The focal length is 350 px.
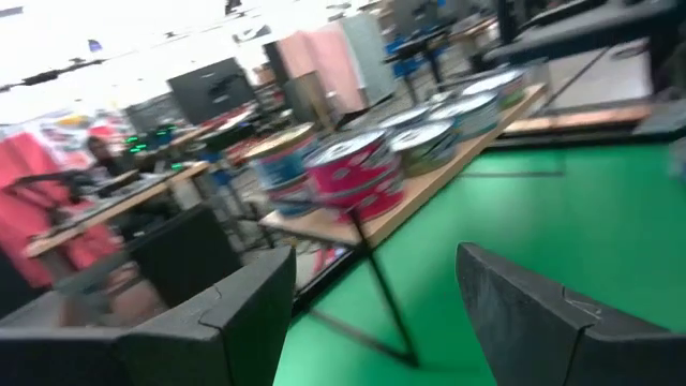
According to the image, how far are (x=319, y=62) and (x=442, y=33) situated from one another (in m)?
1.799

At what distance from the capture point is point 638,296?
309 millimetres

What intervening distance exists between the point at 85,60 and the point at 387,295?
4.679 metres

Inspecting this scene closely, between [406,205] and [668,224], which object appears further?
[668,224]

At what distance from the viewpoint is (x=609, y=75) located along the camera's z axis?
2.994 meters

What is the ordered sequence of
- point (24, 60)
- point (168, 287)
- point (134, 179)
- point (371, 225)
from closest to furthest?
point (371, 225)
point (168, 287)
point (134, 179)
point (24, 60)

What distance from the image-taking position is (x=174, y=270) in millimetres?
2325

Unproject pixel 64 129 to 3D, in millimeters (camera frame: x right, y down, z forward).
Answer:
(-3094, -737, 3777)

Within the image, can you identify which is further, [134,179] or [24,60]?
[24,60]

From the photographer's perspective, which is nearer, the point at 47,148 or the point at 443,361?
the point at 443,361

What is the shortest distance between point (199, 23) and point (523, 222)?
16.280 feet

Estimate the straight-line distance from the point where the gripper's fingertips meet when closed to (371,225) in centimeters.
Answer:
19.7

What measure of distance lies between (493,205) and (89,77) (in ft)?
15.432

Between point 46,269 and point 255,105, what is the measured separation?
1953 mm

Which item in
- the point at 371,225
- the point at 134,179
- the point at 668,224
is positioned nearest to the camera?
the point at 371,225

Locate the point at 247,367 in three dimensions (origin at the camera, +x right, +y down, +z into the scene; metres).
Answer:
(-0.020, 0.034, 0.068)

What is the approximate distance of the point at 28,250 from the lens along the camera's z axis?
2160mm

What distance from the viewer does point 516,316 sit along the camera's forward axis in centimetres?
7.5

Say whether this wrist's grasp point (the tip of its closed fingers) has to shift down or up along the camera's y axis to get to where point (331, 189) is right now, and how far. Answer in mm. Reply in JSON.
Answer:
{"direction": "up", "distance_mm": 25}

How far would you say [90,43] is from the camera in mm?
3738

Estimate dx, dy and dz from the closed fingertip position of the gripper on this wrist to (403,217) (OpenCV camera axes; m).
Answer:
(0.042, 0.000, 0.208)

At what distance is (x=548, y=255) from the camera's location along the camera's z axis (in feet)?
1.304

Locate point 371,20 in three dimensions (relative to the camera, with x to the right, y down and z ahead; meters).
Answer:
(0.368, -2.548, 5.024)

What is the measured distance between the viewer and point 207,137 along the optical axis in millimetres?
3042

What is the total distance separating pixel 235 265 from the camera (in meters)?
2.587

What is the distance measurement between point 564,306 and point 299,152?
327mm

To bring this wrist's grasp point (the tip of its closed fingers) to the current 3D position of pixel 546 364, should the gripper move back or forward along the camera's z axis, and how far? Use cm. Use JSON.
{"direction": "back", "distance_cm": 4.4}
